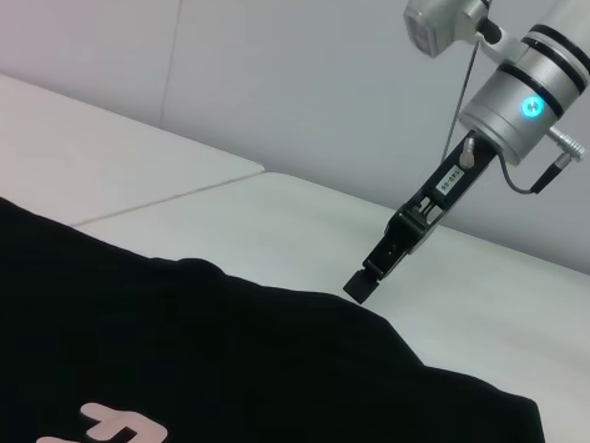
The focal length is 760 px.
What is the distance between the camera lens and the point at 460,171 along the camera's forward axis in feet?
1.590

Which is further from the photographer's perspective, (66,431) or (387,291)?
(387,291)

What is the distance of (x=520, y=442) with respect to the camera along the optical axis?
41.6cm

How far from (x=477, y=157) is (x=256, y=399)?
0.679ft

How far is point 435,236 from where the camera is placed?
0.798 meters

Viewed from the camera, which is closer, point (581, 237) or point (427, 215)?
point (427, 215)

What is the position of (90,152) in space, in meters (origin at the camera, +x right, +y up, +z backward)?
(-0.207, 0.070, -0.784)

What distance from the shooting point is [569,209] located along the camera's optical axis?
2.607 ft

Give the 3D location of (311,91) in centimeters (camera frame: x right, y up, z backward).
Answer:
(1.9, 14.9, -87.0)

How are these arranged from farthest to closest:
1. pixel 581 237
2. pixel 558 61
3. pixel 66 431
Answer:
1. pixel 581 237
2. pixel 558 61
3. pixel 66 431

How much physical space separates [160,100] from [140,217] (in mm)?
330

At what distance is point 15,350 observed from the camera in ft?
1.337

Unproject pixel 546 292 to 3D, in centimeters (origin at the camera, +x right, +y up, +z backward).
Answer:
(23.5, -6.7, -70.3)

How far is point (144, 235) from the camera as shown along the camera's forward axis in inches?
24.09

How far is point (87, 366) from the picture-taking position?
40.5cm

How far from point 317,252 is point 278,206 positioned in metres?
0.117

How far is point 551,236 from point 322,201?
0.250 meters

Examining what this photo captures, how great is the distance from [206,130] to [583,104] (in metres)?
0.432

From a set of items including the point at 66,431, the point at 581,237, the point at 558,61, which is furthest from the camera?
the point at 581,237

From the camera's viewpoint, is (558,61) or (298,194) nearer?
(558,61)

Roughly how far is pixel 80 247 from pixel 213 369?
0.167 metres

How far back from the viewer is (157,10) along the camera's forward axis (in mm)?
912

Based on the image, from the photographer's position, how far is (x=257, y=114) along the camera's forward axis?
2.954 ft
